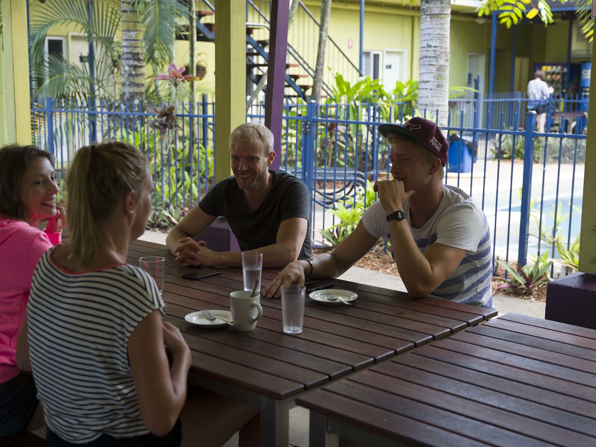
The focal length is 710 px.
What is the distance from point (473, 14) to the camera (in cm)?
1937

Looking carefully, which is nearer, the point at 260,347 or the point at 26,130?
the point at 260,347

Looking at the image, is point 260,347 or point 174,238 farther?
point 174,238

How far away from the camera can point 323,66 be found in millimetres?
12756

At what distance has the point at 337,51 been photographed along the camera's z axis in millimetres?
16386

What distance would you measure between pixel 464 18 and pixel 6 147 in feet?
60.1

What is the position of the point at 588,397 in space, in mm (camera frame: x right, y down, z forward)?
(756, 452, 1861)

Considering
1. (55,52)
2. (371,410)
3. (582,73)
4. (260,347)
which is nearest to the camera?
(371,410)

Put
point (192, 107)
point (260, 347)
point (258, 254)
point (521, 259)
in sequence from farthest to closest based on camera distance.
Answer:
point (192, 107) → point (521, 259) → point (258, 254) → point (260, 347)

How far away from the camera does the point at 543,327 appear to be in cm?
245

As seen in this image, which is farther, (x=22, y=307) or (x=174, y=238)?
(x=174, y=238)

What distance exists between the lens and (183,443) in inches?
86.3

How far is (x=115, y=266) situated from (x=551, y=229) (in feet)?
21.8

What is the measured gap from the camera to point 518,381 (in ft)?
6.42

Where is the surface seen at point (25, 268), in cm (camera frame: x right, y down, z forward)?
(-90, 15, 235)

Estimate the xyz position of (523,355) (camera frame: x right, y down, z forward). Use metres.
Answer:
(0.68, 0.40, 2.16)

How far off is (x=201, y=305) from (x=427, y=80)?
301 inches

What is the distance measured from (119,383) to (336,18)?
15496 millimetres

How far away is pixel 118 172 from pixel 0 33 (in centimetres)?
1007

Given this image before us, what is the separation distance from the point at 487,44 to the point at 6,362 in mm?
19798

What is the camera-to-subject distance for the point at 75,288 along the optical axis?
5.66 feet

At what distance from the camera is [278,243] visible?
3.31m

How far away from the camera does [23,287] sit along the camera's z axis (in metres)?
2.37
